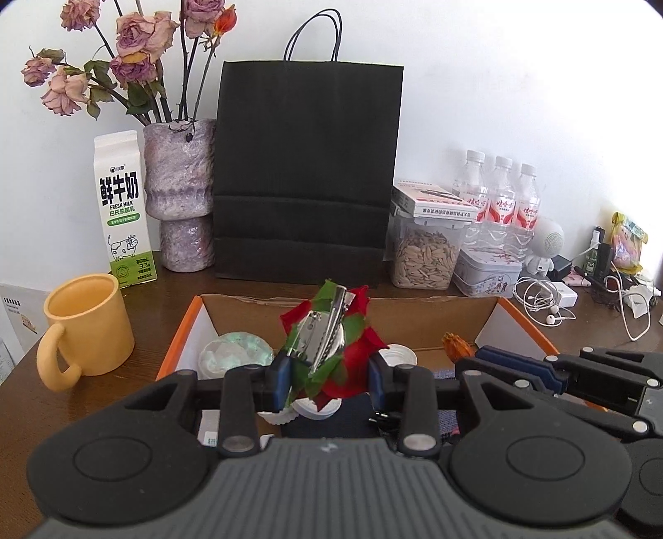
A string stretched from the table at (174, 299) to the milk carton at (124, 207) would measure 15.5 centimetres.
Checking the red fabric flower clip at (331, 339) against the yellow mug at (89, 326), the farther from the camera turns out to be the yellow mug.
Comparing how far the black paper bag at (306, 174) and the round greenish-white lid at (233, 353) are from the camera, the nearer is the round greenish-white lid.
